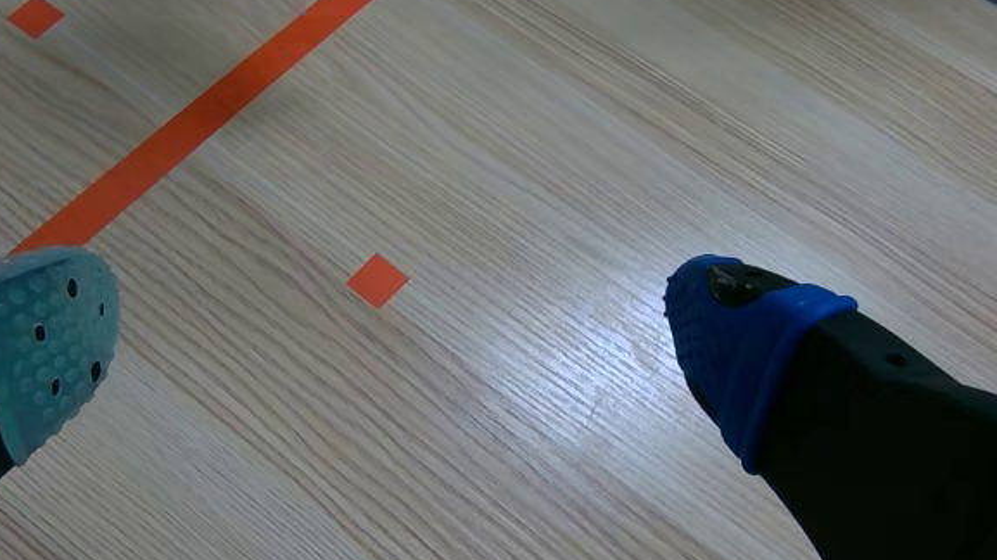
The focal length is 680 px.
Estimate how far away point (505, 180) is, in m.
0.33
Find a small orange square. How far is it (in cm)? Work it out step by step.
Location: (377, 280)
Opposite edges: (361, 297), (393, 265)
Apparent span = √((393 - 361)² + (297 - 265)²) = 45 px
True span ≈ 2.0 cm
Distance = focal length × true span / apparent span = 680 × 2.0 / 45 = 30.2 cm
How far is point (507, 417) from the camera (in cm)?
28.2
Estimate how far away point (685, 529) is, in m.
0.27
